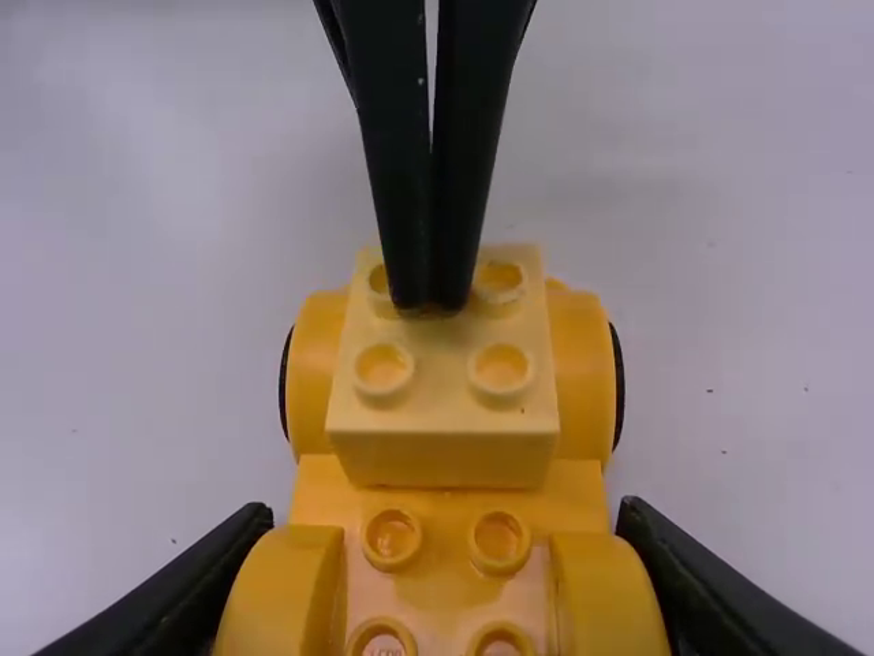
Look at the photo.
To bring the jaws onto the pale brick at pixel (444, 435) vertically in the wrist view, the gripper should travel 3cm up.
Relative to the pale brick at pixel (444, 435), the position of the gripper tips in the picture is lower.
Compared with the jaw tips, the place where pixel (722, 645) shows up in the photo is lower.
